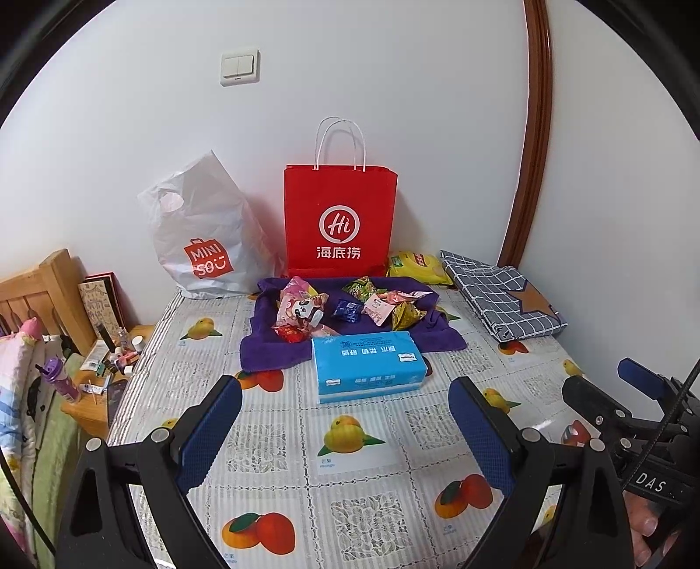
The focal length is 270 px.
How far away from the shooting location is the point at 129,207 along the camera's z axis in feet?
1.680

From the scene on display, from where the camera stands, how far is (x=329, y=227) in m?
0.548

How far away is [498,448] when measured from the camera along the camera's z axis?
0.215ft

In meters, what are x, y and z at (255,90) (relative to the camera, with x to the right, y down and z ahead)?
(-0.196, -0.471, 0.429)

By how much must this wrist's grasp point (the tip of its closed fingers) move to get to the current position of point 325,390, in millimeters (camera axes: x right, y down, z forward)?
(-26, 80, 215)

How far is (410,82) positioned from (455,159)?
236mm

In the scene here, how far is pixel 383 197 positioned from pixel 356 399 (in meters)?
0.388

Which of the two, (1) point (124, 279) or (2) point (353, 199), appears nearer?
(2) point (353, 199)

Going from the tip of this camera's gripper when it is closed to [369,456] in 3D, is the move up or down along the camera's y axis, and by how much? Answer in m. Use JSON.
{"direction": "down", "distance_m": 0.153}

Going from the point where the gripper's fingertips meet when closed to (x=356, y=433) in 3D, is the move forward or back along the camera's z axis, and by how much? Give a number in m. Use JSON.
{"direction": "forward", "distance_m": 0.196}

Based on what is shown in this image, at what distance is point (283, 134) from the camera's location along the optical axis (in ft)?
1.661

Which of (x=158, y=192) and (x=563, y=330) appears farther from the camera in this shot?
(x=563, y=330)

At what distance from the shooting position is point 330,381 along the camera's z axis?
0.337 m

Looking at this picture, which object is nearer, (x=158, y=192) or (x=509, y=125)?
(x=158, y=192)

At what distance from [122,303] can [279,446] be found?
771 mm

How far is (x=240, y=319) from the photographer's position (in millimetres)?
506

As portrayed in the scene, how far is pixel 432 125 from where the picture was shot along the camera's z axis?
0.533 m

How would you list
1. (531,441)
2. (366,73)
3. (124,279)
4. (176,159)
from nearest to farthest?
(531,441)
(366,73)
(176,159)
(124,279)

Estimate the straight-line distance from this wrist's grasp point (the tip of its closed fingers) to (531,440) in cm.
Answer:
9.1

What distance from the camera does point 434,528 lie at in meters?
0.213

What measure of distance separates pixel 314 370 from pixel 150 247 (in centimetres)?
58.1

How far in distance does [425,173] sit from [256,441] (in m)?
0.679

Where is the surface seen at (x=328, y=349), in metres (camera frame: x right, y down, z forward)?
(-0.022, 0.064, 0.374)

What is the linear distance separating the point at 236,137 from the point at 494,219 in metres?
0.750

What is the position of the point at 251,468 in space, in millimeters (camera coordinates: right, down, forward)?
(-112, 197, 267)

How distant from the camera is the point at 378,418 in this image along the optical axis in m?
0.349

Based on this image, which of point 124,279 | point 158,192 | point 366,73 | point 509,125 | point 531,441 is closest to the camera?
point 531,441
